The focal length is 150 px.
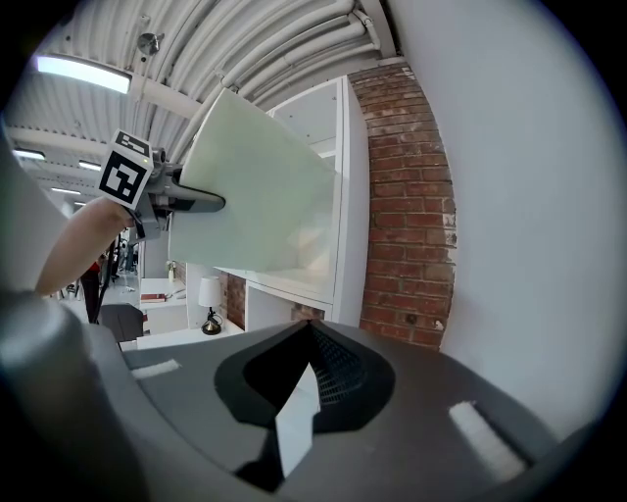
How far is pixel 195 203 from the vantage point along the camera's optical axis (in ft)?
0.575

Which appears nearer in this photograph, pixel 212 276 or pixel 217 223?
pixel 217 223

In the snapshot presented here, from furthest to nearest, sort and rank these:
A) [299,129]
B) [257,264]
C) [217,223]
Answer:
[299,129] → [257,264] → [217,223]

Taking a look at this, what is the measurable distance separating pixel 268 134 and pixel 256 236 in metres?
0.198

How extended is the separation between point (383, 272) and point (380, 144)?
0.522 metres

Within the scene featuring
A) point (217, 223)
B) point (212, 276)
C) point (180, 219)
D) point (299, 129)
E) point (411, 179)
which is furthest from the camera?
point (212, 276)

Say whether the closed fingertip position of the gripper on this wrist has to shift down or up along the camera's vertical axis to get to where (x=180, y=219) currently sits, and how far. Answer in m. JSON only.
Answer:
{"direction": "up", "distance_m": 0.104}

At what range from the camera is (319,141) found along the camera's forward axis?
0.596 meters

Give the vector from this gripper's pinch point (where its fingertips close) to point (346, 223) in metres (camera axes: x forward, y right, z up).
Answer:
(0.167, 0.070, 0.105)

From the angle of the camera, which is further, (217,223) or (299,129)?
(299,129)

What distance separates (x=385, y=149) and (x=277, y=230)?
1.813ft

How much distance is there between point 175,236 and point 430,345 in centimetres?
78.1

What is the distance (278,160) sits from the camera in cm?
22.7

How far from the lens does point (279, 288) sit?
1.139ft

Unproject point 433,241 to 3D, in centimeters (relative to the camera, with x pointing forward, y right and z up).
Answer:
(42.2, 40.9, 2.9)

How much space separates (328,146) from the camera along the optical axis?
22.65 inches

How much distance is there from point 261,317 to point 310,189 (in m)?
0.421

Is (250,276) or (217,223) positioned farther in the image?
(250,276)

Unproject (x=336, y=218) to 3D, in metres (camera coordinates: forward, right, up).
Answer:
(0.283, 0.045, 0.063)

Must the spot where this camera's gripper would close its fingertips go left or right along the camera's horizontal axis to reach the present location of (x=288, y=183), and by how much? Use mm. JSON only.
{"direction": "left", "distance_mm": 40}

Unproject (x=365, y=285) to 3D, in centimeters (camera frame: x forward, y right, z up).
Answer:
(53.6, 20.0, -13.5)

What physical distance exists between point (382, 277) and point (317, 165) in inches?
17.06

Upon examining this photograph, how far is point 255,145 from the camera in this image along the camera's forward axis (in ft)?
0.625

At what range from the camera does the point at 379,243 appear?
20.37 inches

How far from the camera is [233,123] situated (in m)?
0.153

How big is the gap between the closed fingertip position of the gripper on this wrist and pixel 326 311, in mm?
194

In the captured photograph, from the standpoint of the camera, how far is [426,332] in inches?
16.09
